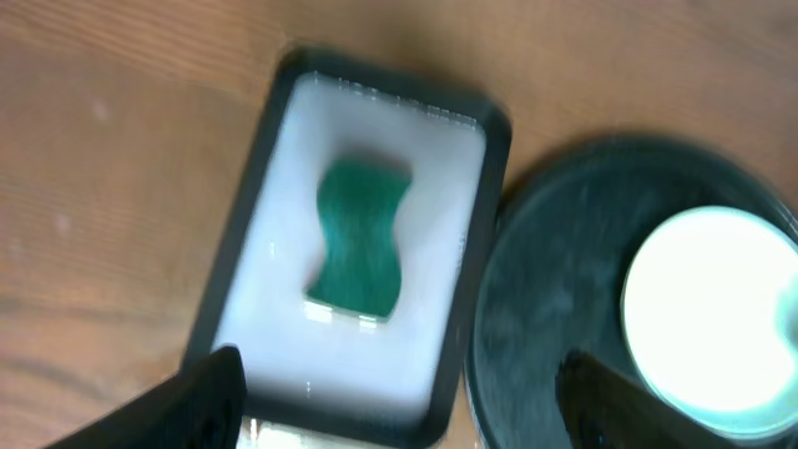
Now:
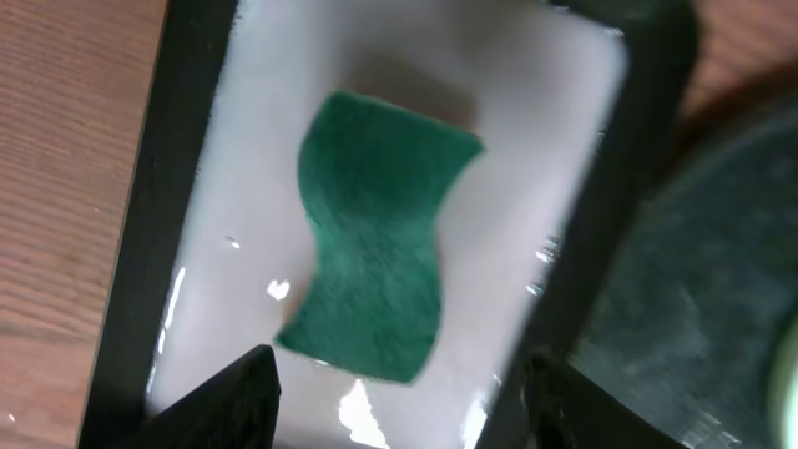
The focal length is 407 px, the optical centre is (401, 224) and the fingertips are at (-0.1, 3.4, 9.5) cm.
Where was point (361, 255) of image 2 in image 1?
[353, 244]
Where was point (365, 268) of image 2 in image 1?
[355, 251]
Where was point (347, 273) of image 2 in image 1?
[345, 254]
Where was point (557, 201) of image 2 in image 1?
[463, 213]
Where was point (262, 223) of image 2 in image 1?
[291, 234]
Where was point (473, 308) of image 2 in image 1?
[422, 281]
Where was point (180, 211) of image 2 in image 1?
[243, 228]
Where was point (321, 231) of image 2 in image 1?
[328, 233]
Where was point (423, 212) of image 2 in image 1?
[385, 217]
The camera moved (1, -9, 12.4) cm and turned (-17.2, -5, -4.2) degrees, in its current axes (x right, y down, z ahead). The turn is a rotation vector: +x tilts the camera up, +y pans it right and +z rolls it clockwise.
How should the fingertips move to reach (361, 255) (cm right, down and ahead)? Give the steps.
Match in image 1: (353, 244)
Lens distortion: small
With the camera's turn undone = (353, 244) rotated by (17.2, 5, 4.2) degrees = (391, 118)
Shift in y = 118 - 255 = -137 px
Pixels from centre = 118 - 224 = -106 px
Depth = (focal length * move down - pixels from centre * move ahead) / shift = (407 * (-9) - (-106) * 12.4) / (-137) = (-3663 - (-1314.4)) / (-137) = -2348.6 / (-137) = 17.1 cm
Right of the camera = (x - centre x) * depth / focal length = (361 - 401) * 17.1 / 407 = -1.7 cm
Down from the camera = (y - centre y) * depth / focal length = (255 - 224) * 17.1 / 407 = 1.3 cm
Offset = (right, down, depth) - fingertips = (-1.7, 1.3, 17.1) - (-0.1, 3.4, 9.5) = (-1.6, -2.1, 7.6) cm
Between the fingers? no
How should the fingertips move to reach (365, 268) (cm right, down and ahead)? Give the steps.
Match in image 1: (355, 251)
Lens distortion: small
With the camera's turn undone = (355, 251) rotated by (17.2, 5, 4.2) degrees = (393, 125)
Shift in y = 125 - 268 = -143 px
Pixels from centre = 125 - 224 = -99 px
Depth = (focal length * move down - pixels from centre * move ahead) / shift = (407 * (-9) - (-99) * 12.4) / (-143) = (-3663 - (-1227.6)) / (-143) = -2435.4 / (-143) = 17.0 cm
Right of the camera = (x - centre x) * depth / focal length = (365 - 401) * 17.0 / 407 = -1.5 cm
Down from the camera = (y - centre y) * depth / focal length = (268 - 224) * 17.0 / 407 = 1.8 cm
Offset = (right, down, depth) - fingertips = (-1.5, 1.8, 17.0) - (-0.1, 3.4, 9.5) = (-1.4, -1.6, 7.5) cm
Between the fingers? no
